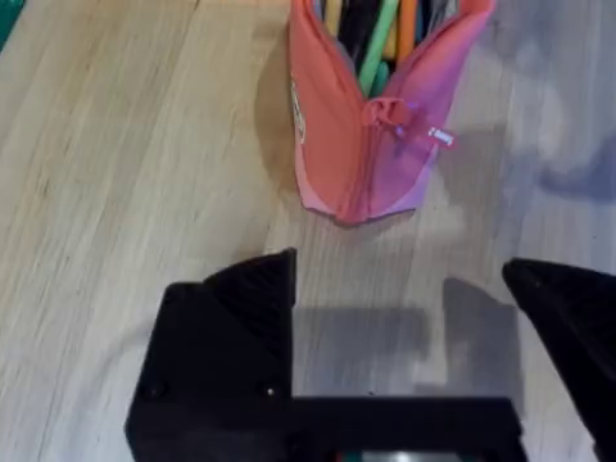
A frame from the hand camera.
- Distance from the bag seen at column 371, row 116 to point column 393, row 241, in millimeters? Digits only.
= 100
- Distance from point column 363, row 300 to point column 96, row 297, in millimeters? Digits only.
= 162
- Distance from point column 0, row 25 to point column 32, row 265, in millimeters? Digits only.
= 175
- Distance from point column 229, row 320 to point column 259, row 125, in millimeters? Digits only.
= 192
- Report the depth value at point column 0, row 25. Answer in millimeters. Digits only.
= 322
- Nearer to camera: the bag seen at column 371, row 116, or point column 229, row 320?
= point column 229, row 320
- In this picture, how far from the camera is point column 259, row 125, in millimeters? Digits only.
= 312
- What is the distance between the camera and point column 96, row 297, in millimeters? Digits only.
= 281
